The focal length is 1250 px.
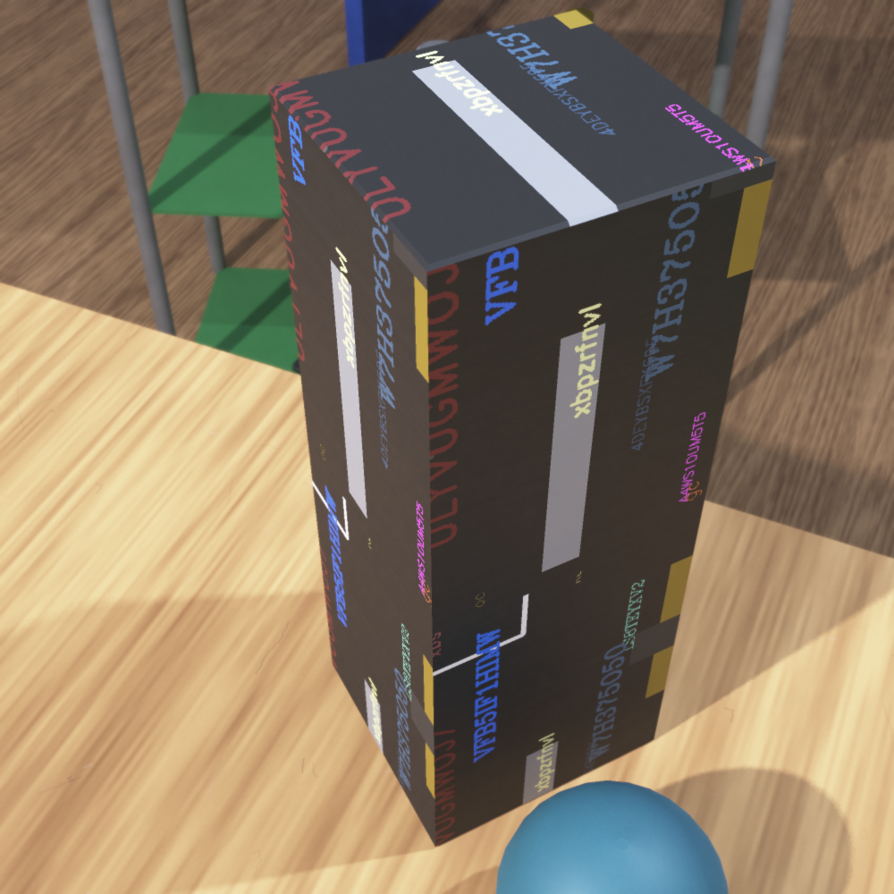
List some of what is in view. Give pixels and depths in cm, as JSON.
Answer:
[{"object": "box", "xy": [510, 391], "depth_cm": 23.7}]

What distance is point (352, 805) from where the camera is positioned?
35.5 centimetres

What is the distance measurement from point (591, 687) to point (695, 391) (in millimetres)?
99

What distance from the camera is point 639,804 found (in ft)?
0.97

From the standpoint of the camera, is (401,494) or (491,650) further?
(491,650)

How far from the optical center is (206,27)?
7.798 ft

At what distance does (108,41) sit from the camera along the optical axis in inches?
50.47

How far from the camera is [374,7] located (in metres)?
2.19

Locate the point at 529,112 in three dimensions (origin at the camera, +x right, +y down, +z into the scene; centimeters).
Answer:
(1.6, -6.5, 24.3)

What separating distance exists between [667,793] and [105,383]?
0.26 meters

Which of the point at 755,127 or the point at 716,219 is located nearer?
the point at 716,219

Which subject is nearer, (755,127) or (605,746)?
(605,746)

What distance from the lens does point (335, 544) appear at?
0.33 meters

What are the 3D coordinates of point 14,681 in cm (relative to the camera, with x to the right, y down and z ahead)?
(-13.3, 7.2, 38.5)

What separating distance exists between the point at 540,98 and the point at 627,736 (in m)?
0.19

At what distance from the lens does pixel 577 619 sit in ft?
0.99

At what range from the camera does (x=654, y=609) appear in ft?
1.05

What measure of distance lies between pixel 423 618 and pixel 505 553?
25mm
